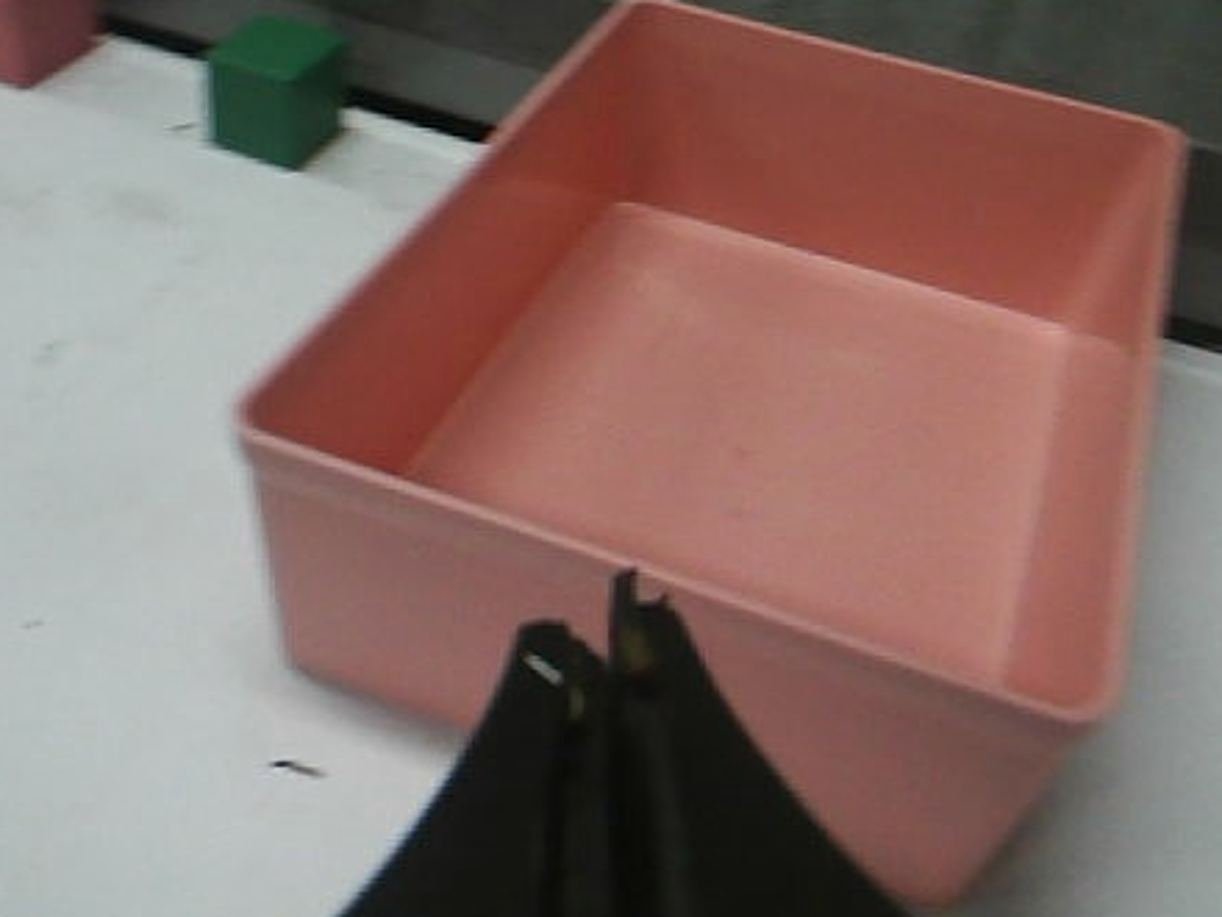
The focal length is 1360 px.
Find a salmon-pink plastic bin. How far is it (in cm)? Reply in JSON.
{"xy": [773, 323], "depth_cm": 58.5}
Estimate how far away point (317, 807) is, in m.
0.396
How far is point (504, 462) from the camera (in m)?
0.504
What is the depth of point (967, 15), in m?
0.632
